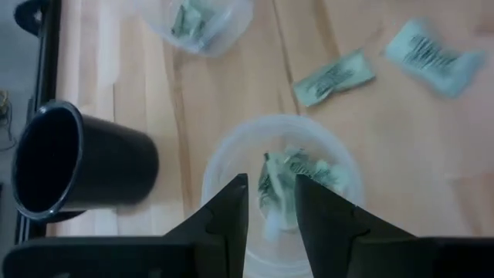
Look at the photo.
Input: To reach the black cup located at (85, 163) from the image centre, should the gripper move towards or away from the image's right edge?
Output: Away from
Input: Which side should I shove the black cup from, left or right, so it slides out of the frame across the more distant side edge?
Output: Left
Input: Trimming the picture strip by strip from its bottom, does the black cup survive longer than the stray packet located at (446, 66)?
Output: No
